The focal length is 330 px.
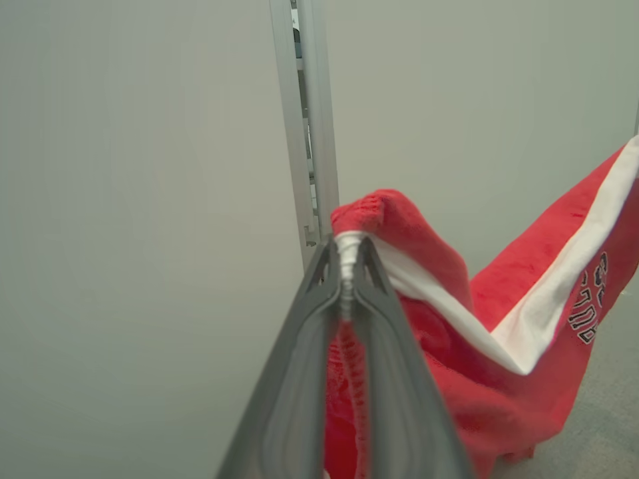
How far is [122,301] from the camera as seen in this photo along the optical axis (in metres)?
0.447

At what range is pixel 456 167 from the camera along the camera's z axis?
638mm

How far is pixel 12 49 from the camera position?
330 mm

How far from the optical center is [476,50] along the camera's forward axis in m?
0.582

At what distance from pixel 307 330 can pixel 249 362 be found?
1.741ft

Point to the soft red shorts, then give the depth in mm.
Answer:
(508, 313), 182 mm

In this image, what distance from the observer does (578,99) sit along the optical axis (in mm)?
745

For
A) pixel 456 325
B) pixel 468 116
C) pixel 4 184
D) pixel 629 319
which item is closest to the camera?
pixel 456 325

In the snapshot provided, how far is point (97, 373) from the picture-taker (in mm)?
456

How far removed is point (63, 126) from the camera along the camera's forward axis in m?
0.370

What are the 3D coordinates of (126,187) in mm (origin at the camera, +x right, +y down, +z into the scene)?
(-242, -66, 414)

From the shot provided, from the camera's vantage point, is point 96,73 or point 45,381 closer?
point 96,73

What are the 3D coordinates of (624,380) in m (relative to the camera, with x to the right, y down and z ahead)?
(0.325, 0.152, 0.322)

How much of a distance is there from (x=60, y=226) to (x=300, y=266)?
12.78 inches

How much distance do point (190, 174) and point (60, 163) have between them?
0.469 ft

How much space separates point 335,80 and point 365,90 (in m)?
0.057

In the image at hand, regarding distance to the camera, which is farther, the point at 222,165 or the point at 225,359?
the point at 225,359

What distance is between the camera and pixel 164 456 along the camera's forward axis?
53.1 cm
